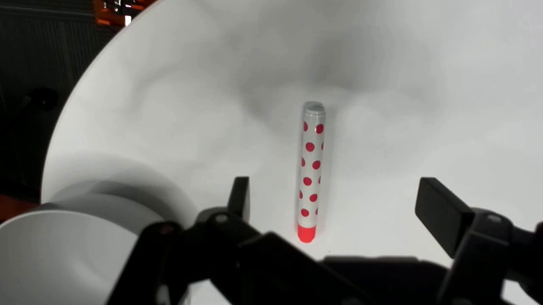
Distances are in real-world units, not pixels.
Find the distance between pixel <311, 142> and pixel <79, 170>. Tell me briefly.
As the crow flies, pixel <311, 142> to pixel <79, 170> is 21.8 centimetres.
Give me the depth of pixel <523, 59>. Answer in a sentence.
Relative to the camera, pixel <523, 59> sits at a depth of 23.9 centimetres.
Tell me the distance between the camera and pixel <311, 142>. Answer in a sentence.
Relative to the camera, pixel <311, 142> sits at a depth of 25.6 centimetres.
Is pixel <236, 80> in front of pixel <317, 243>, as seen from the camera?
yes
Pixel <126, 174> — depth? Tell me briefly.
The camera's distance to pixel <126, 174> comes out to 29.2 centimetres.
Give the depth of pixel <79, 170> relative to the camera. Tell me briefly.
The camera's distance to pixel <79, 170> comes out to 29.2 centimetres.
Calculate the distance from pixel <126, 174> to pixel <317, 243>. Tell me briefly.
The distance of pixel <126, 174> from pixel <317, 243> is about 19.8 centimetres.
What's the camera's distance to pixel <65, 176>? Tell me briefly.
The distance from the camera to pixel <65, 176> is 29.5 centimetres.
